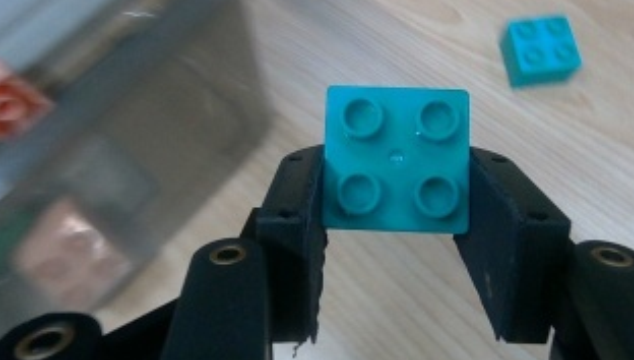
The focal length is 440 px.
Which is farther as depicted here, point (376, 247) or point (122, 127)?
point (122, 127)

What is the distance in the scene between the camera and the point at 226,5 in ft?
0.887

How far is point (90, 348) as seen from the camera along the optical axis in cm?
5.9

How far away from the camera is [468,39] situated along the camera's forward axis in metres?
0.246

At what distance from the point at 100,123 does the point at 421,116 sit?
8.32 inches

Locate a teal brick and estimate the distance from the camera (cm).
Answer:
(399, 157), 10.0 cm

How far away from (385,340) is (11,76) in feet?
0.737

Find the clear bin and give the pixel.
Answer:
[112, 112]

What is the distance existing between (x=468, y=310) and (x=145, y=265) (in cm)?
15.9

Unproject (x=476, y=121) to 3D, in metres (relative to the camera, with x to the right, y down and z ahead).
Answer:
(0.086, -0.032, 0.231)

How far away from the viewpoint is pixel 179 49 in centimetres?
26.3

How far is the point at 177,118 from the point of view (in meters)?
0.250

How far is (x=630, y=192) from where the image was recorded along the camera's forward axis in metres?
0.210

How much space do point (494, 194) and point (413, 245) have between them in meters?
0.138

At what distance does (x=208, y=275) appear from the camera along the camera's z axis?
0.224ft

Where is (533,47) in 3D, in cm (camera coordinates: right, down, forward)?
(11.2, -6.8, 21.8)

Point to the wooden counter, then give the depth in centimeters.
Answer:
[628, 74], 22.8 centimeters

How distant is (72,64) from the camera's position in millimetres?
267

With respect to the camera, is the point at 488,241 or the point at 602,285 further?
the point at 488,241

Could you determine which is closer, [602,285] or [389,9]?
[602,285]
